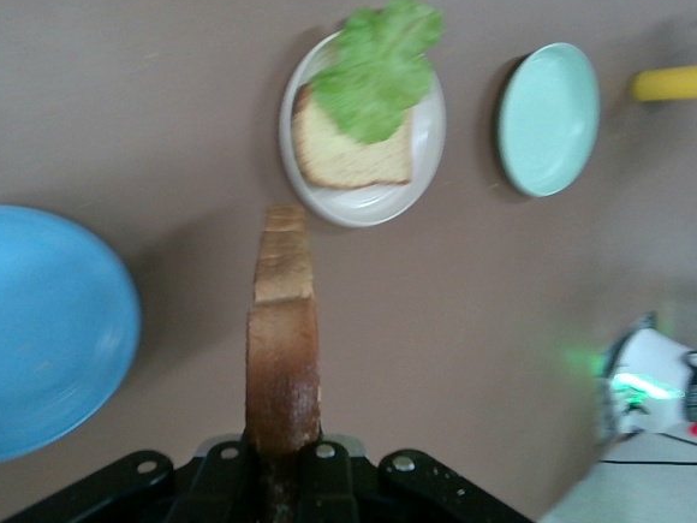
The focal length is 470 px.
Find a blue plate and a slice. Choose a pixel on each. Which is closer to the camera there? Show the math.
Blue plate: pixel (550, 105), depth ≈ 63.8 cm
Slice: pixel (332, 159), depth ≈ 46.5 cm
Compare the depths: 46.5 < 63.8
Closer to the camera: slice
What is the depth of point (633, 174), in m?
0.800
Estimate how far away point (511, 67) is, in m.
0.597
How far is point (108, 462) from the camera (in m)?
0.426
